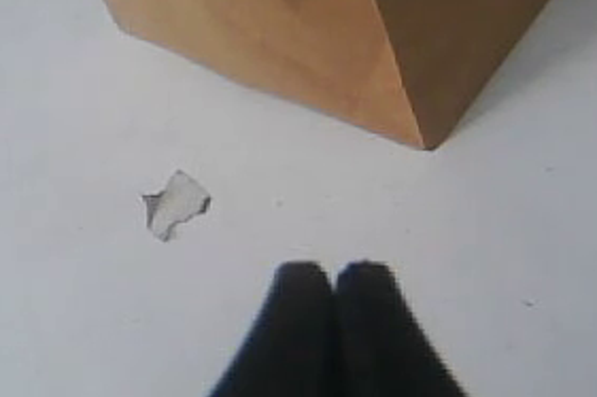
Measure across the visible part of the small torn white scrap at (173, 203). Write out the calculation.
Actual span ~ 2.1 cm
Opposite edges: (144, 226), (198, 185)
Apparent span = sqrt((198 - 144)**2 + (226 - 185)**2) = 68 px
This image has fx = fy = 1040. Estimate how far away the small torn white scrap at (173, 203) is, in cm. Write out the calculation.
Distance from the camera = focal length * actual span / apparent span = 1040 * 2.1 / 68 = 32.1 cm
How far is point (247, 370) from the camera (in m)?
0.091
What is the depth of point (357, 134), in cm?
32.6
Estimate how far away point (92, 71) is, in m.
0.382
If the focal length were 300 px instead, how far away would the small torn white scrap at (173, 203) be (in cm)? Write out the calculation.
Distance from the camera = focal length * actual span / apparent span = 300 * 2.1 / 68 = 9.3 cm
